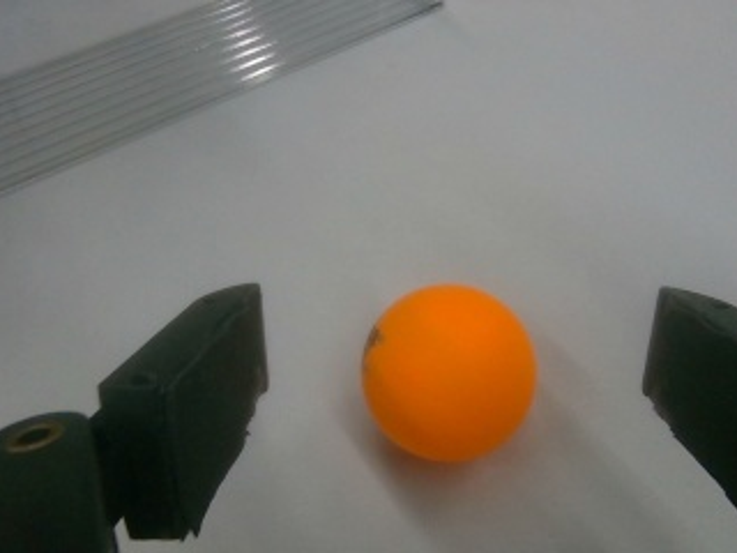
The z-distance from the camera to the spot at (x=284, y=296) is 6.4 in.
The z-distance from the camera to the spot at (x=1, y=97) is 9.9 in.
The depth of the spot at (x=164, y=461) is 2.2 in.
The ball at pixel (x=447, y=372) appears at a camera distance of 3.9 in.
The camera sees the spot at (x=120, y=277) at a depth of 7.0 in.
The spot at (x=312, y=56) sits 9.6 in from the camera.
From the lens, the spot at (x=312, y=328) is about 6.1 in away.
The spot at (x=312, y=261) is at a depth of 6.7 in.
